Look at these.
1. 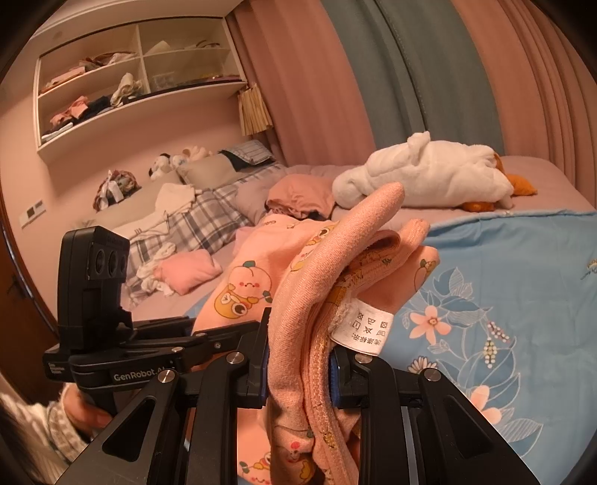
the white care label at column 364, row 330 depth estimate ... 0.091 m.
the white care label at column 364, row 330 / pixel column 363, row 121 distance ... 1.490 m.
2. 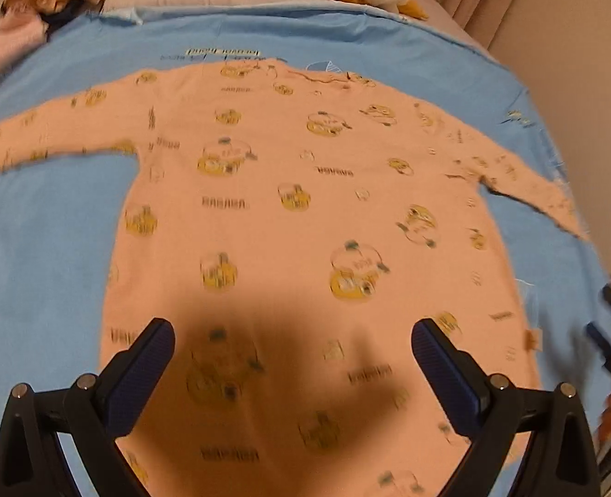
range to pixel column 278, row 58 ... 0.322 m.
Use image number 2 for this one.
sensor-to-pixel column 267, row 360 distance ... 0.149 m.
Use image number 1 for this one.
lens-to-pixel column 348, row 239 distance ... 0.081 m.
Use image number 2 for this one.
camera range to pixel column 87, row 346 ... 0.124 m.
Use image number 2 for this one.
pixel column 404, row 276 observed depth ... 0.198 m.
